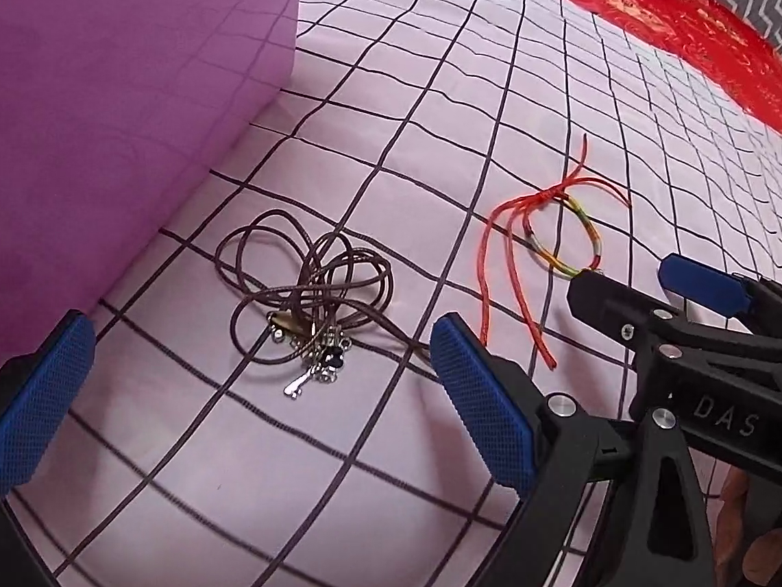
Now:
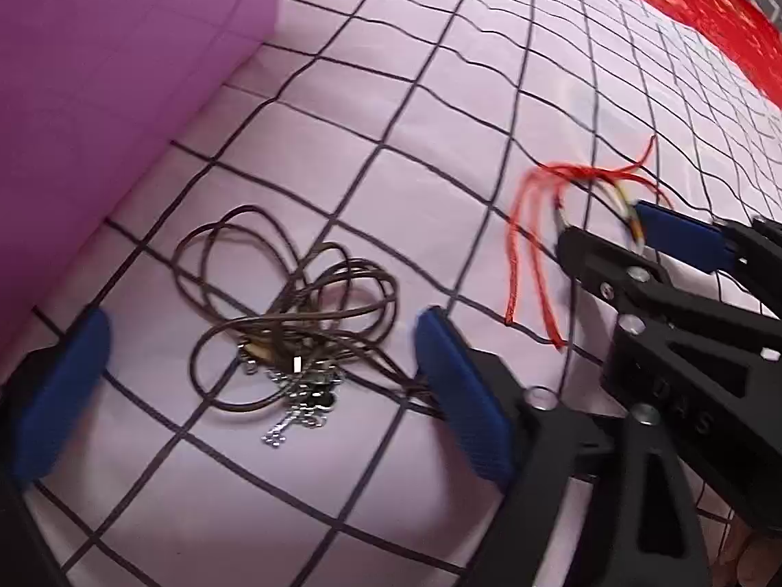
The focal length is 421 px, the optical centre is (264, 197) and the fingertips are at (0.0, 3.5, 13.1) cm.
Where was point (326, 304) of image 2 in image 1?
[335, 281]
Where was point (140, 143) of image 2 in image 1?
[185, 169]
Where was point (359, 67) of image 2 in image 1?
[360, 110]
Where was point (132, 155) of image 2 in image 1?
[179, 178]
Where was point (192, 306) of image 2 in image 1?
[231, 288]
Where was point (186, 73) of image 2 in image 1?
[224, 114]
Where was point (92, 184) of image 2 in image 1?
[152, 197]
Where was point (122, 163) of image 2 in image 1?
[174, 183]
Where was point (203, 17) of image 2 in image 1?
[231, 67]
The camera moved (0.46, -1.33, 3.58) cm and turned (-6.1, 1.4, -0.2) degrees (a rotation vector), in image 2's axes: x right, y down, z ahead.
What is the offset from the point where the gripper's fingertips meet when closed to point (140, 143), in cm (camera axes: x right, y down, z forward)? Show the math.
Same point in image 1: (185, 169)
Lens distortion: too large to triangulate
Depth ≈ 13.4 cm
Right of the camera ≈ -4.1 cm
Down from the camera ≈ -1.8 cm
Offset = (right, down, depth) - fingertips = (-4.1, -1.8, 13.4) - (0.0, 3.5, 13.1) = (-4.1, -5.3, 0.3) cm
Would closing now pinch that exact spot? no
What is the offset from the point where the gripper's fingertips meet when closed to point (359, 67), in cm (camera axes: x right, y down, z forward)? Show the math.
Same point in image 1: (360, 110)
Lens distortion: small
Without the rotation = (360, 110) rotated by (6.1, -1.4, 0.2) degrees = (352, 63)
Disparity in x = 352 - 359 = -7 px, too small to triangulate
Depth ≈ 17.9 cm
Right of the camera ≈ 4.3 cm
Down from the camera ≈ -5.8 cm
Offset = (right, down, depth) - fingertips = (4.3, -5.8, 17.9) - (0.0, 3.5, 13.1) = (4.3, -9.3, 4.8) cm
Would closing now pinch that exact spot? no
